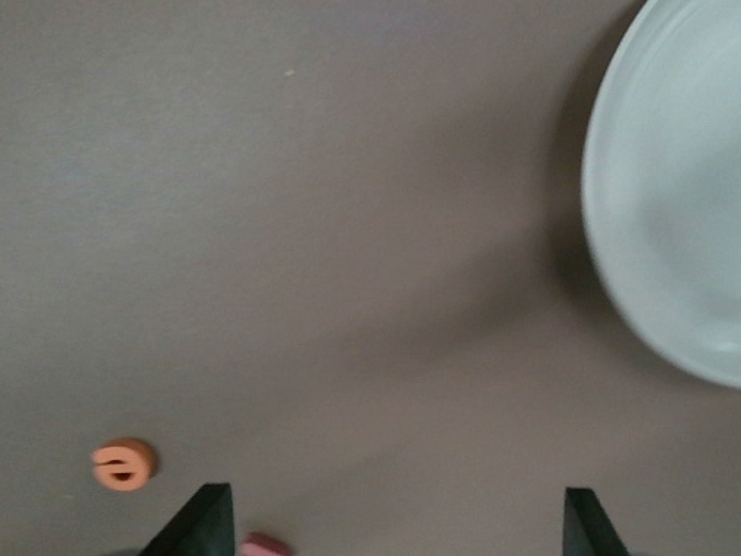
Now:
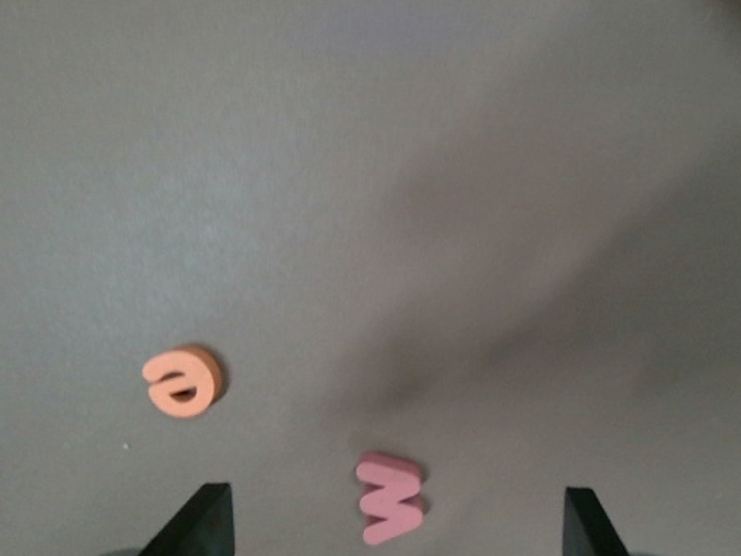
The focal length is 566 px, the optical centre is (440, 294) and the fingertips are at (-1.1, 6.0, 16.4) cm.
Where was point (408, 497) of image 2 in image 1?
out of view
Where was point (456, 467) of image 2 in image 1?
[319, 552]
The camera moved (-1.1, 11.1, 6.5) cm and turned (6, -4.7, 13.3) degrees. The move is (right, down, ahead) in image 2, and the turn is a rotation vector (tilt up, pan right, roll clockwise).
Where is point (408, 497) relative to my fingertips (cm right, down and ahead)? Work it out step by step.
In image 1: out of view, so can't triangulate
Depth ≈ 22.2 cm
Right of the camera = (x − centre x) × depth ÷ focal length = (408 − 440) × 22.2 ÷ 566 = -1.3 cm
Down from the camera = (y − centre y) × depth ÷ focal length = (497 − 294) × 22.2 ÷ 566 = 8.0 cm
From the fingertips = (right, down, depth) − fingertips = (-1.3, 8.0, 22.2) − (-1.1, 6.0, 16.4) = (-0.2, 2.0, 5.8) cm
Between the fingers? no
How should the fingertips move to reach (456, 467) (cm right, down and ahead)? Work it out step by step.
In image 1: (319, 552)
Lens distortion: small
Corrected for the turn = (319, 552) rotated by (-6, 4.7, -13.3) degrees = (433, 641)
Disparity in y = 641 − 467 = 174 px
Pixels from centre = 641 − 294 = 347 px
Depth = (focal length × move down − pixels from centre × move ahead) ÷ disparity = (566 × 11.1 − 347 × 6.5) ÷ 174 = (6282.6 − 2255.5) ÷ 174 = 4027.1 ÷ 174 = 23.1 cm
Right of the camera = (x − centre x) × depth ÷ focal length = (456 − 440) × 23.1 ÷ 566 = 0.7 cm
Down from the camera = (y − centre y) × depth ÷ focal length = (467 − 294) × 23.1 ÷ 566 = 7.1 cm
From the fingertips = (right, down, depth) − fingertips = (0.7, 7.1, 23.1) − (-1.1, 6.0, 16.4) = (1.8, 1.1, 6.7) cm
Between the fingers? no
